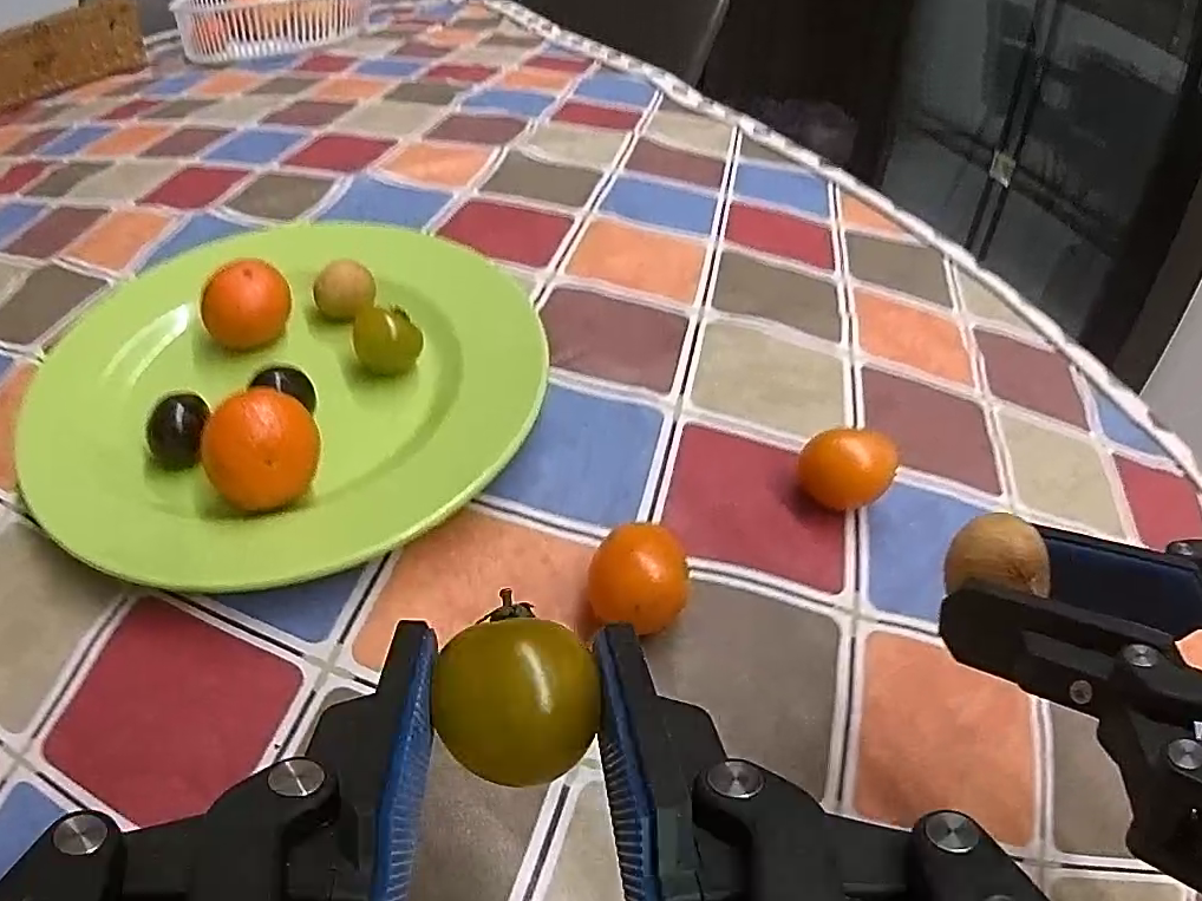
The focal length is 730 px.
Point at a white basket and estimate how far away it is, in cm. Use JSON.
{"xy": [315, 5], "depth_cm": 67.0}
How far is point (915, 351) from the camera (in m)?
0.326
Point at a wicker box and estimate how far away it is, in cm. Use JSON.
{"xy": [85, 43], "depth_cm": 67.3}
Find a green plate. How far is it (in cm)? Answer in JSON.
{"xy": [413, 448], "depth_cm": 25.5}
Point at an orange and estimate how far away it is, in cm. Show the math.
Position in the image: (262, 437)
Opposite edges: (234, 396), (288, 503)
Span in pixels = √((288 − 234)² + (503 − 396)²) = 120 px
True span ≈ 3.9 cm
Depth = focal length × true span ÷ span in pixels = 730 × 3.9 ÷ 120 = 23.7 cm
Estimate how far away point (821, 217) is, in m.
0.425
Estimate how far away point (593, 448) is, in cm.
27.0
